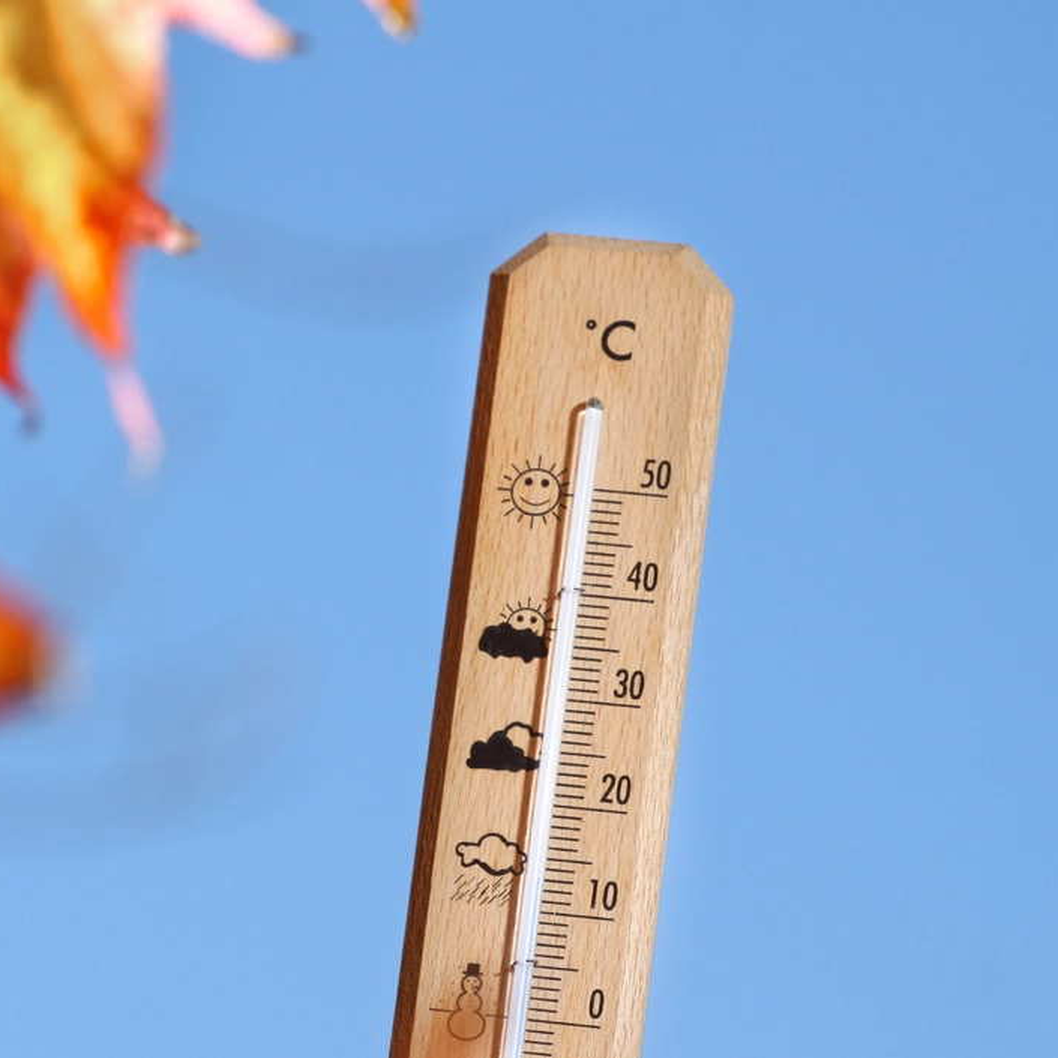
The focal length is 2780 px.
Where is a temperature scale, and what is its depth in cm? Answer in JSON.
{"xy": [566, 653], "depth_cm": 41.3}
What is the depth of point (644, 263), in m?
0.415
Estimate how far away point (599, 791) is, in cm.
41.2
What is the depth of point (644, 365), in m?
0.413
